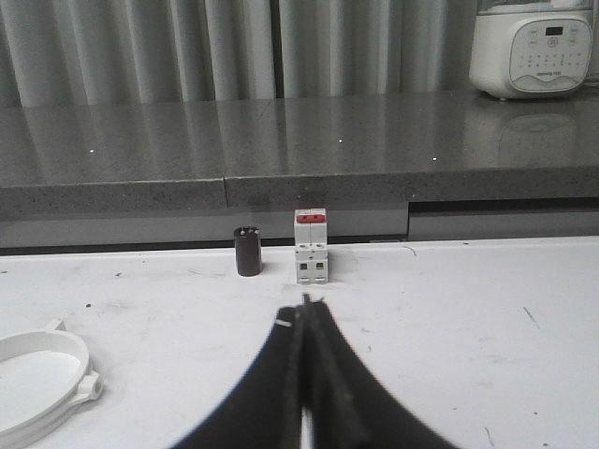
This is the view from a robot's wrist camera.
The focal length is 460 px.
Which of these is closer to the viewer: the white appliance seen at (533, 47) or point (202, 169)?
Answer: Point (202, 169)
Camera distance of point (154, 199)? (in mm)
Answer: 570 mm
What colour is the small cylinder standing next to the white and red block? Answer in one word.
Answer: Black
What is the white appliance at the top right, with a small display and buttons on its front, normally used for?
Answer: Cooking rice or other food
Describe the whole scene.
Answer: A white work surface with a few dark marks on it runs up to a raised, glossy grey counter with a grey corrugated backdrop behind it. A small black cylinder and a small white block with a red part stand near the back of the white surface, and part of a round white object is at the lower left. A white appliance sits on the raised counter at the right, and the dark, blurry tip of the gripper reaches in from the bottom.
